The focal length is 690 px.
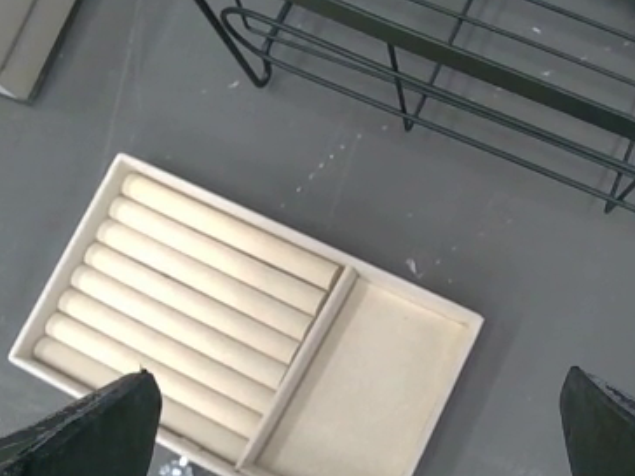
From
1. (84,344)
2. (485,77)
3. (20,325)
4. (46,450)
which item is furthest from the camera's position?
(20,325)

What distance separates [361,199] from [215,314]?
0.354 ft

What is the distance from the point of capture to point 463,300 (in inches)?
15.00

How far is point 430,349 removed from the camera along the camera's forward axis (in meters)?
0.37

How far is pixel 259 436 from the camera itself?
0.36 meters

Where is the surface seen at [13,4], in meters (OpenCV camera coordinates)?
(-0.173, -0.133, 0.417)

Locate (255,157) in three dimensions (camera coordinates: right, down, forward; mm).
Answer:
(-37, -48, 424)

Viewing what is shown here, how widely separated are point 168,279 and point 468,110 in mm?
197

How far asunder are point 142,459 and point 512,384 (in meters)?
0.27

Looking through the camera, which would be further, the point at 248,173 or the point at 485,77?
the point at 248,173

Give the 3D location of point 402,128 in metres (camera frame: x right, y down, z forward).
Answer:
(0.051, -0.065, 0.414)

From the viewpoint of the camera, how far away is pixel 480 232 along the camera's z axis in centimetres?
38.9

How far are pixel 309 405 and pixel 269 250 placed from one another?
90 mm

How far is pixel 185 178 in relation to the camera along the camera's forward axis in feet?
1.41

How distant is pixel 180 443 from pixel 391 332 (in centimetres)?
12.9

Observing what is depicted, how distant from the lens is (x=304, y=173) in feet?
1.37

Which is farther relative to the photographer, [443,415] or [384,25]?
[443,415]

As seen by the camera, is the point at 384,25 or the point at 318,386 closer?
the point at 384,25

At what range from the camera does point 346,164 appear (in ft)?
1.36

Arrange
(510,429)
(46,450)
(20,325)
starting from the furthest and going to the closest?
(20,325) > (510,429) > (46,450)

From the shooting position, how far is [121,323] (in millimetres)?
396

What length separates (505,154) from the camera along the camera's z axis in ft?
1.30

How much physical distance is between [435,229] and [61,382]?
224 mm
